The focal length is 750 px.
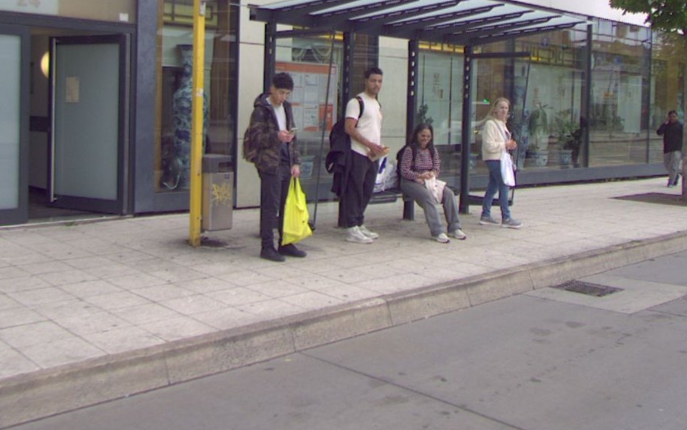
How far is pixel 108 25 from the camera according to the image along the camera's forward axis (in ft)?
27.3

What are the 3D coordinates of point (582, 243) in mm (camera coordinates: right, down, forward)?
(2547, 270, 8532)

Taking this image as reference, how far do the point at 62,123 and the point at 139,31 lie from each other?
1.55 m

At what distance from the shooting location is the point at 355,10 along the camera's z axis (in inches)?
304

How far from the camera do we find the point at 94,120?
877 centimetres

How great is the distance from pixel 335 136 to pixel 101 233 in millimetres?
2678

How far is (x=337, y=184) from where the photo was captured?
7.96 m

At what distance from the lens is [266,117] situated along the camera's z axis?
675 cm

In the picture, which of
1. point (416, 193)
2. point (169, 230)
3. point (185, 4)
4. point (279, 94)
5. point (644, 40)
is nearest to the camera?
point (279, 94)

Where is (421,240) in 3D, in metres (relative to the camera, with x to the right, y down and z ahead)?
(0.81, 0.24, 8.20)

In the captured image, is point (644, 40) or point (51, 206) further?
point (644, 40)

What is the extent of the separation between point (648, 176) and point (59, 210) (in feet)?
47.1

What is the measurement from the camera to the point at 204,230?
737 centimetres

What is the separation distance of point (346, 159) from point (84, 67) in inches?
138

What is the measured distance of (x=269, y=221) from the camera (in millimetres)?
6909

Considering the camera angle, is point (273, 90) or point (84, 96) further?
point (84, 96)

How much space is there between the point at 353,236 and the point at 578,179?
9828 millimetres

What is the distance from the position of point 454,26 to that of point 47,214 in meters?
5.30

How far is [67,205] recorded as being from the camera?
9073 millimetres

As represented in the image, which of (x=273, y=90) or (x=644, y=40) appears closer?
(x=273, y=90)

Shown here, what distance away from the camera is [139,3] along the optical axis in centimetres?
854

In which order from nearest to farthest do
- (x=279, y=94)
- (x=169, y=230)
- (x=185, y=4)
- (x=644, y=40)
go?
(x=279, y=94), (x=169, y=230), (x=185, y=4), (x=644, y=40)

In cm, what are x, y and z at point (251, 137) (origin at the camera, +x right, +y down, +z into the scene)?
(-86, -69, 689)
